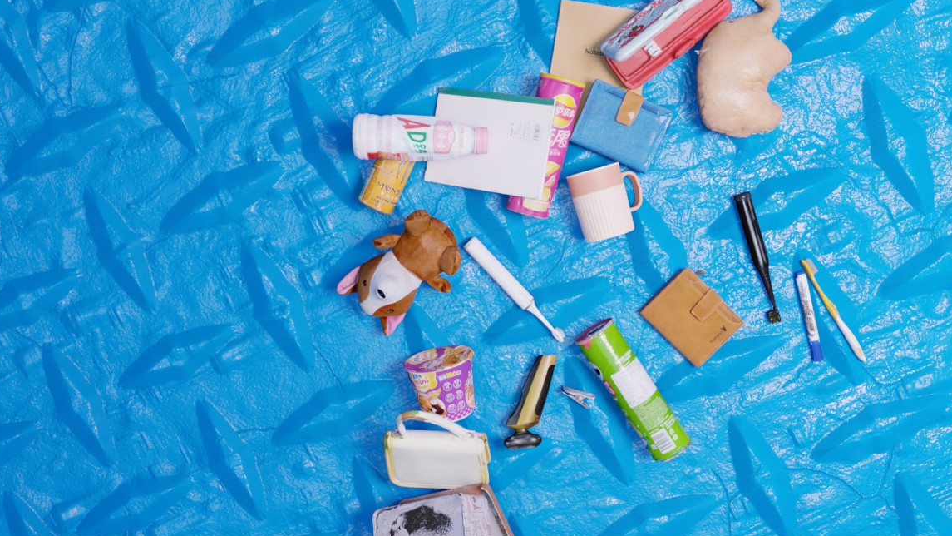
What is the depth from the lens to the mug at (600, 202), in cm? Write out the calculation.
Edge pixels: (599, 167), (618, 235)
True size parallel to the image plane ≈ 11.0 cm
Size in pixels = sqrt((618 - 599)^2 + (235 - 167)^2) = 71 px
Focal length ≈ 760 px
Depth = focal length * true size / size in pixels = 760 * 11.0 / 71 = 117.7 cm
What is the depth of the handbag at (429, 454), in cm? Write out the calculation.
Edge pixels: (383, 448), (489, 449)
True size parallel to the image plane ≈ 16.8 cm
Size in pixels = sqrt((489 - 383)^2 + (449 - 448)^2) = 106 px
Depth = focal length * true size / size in pixels = 760 * 16.8 / 106 = 120.5 cm
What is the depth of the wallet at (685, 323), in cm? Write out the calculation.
Edge pixels: (663, 288), (721, 346)
True size parallel to the image plane ≈ 13.1 cm
Size in pixels = sqrt((721 - 663)^2 + (346 - 288)^2) = 82 px
Depth = focal length * true size / size in pixels = 760 * 13.1 / 82 = 121.4 cm
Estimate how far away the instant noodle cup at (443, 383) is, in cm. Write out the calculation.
Edge pixels: (453, 345), (452, 420)
True size parallel to the image plane ≈ 12.0 cm
Size in pixels = sqrt((453 - 452)^2 + (420 - 345)^2) = 75 px
Depth = focal length * true size / size in pixels = 760 * 12.0 / 75 = 121.6 cm
